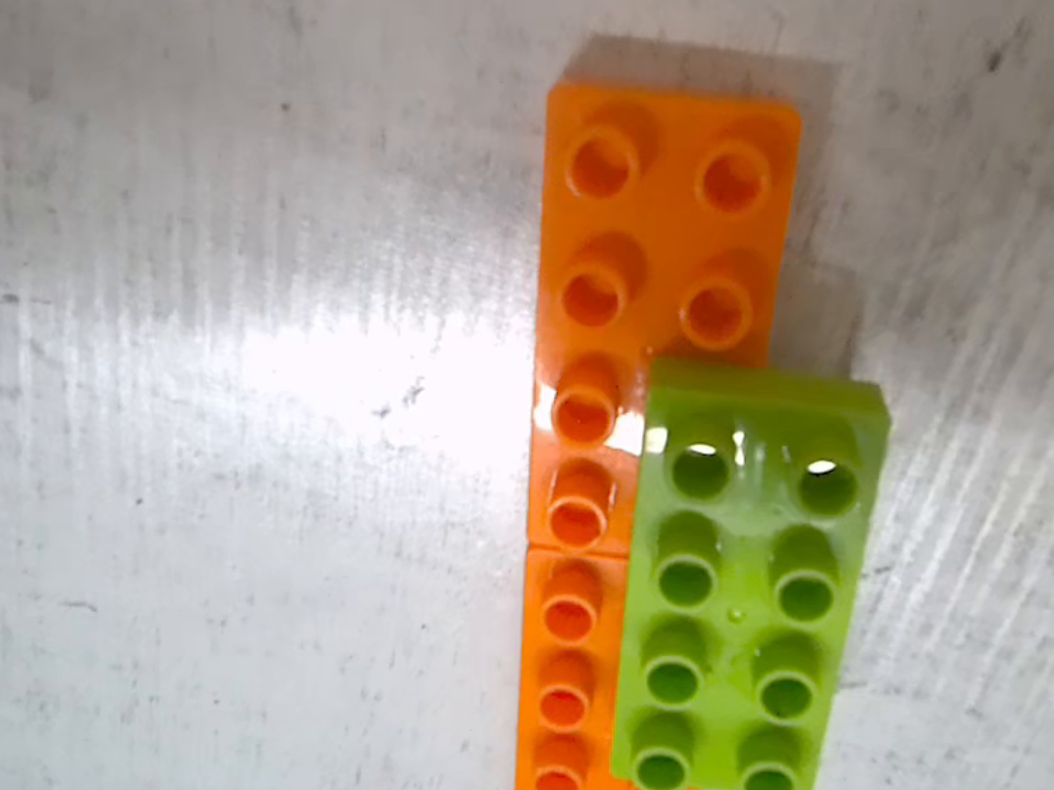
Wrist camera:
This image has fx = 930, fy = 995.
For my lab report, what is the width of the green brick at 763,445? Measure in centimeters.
3.0 cm
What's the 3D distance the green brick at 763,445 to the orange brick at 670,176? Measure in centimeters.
3.4 cm
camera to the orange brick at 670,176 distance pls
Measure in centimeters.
11.7 cm
